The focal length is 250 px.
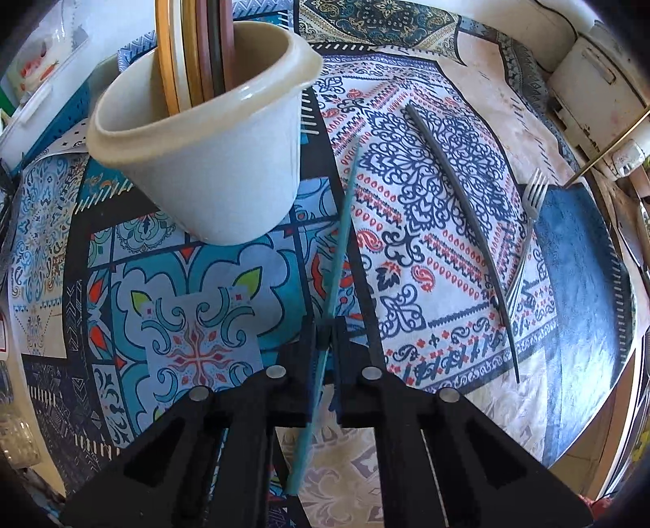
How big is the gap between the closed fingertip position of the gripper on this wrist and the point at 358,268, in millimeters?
37

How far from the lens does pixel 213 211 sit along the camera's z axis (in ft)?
0.315

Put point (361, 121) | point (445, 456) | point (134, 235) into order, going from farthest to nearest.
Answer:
point (361, 121)
point (134, 235)
point (445, 456)

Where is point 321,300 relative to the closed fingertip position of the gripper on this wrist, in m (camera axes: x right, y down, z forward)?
(-0.002, -0.014, 0.001)

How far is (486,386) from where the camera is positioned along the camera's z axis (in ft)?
0.407

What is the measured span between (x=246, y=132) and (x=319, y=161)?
10.0 centimetres

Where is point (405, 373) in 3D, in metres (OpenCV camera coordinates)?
(0.045, 0.062, 0.125)

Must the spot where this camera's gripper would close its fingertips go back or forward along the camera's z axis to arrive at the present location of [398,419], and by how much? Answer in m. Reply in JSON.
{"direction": "back", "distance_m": 0.071}

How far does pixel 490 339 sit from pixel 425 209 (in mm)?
98

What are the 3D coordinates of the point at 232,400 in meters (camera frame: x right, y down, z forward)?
(-0.030, 0.045, 0.067)

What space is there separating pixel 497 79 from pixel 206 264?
45.9 cm

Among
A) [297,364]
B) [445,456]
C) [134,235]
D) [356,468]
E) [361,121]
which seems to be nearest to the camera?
[445,456]

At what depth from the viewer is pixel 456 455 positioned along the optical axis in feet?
0.144

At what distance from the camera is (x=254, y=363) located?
0.119 m

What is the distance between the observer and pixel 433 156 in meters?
0.168

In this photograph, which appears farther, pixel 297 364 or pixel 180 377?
pixel 180 377

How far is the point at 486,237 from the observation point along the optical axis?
0.499ft

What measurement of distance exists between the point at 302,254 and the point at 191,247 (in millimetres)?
67

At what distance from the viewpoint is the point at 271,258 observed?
136mm

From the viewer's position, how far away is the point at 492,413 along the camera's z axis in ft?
0.389

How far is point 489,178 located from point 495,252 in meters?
0.068

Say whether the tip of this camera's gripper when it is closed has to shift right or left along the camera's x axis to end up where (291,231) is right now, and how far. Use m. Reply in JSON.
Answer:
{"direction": "left", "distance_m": 0.019}

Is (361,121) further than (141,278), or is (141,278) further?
(361,121)

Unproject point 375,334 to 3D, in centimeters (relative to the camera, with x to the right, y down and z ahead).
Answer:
(2.7, 3.9, 12.8)

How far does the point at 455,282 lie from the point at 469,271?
0.015m

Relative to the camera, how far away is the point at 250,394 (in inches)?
2.74
